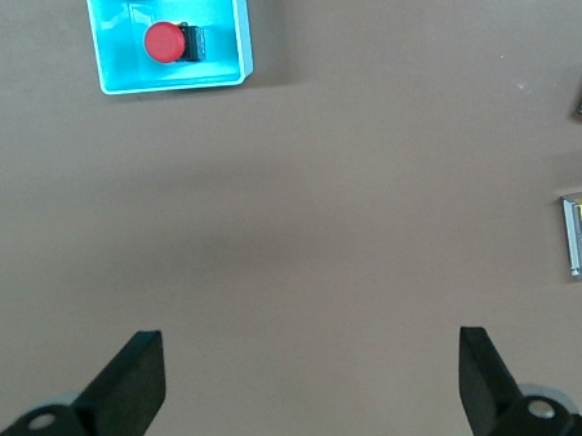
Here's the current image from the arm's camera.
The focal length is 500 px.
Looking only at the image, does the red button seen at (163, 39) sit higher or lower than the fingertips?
higher
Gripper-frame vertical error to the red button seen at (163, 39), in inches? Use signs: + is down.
-5.5
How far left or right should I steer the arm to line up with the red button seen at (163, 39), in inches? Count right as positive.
-6.4
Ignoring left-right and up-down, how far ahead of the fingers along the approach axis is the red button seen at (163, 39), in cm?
31.9
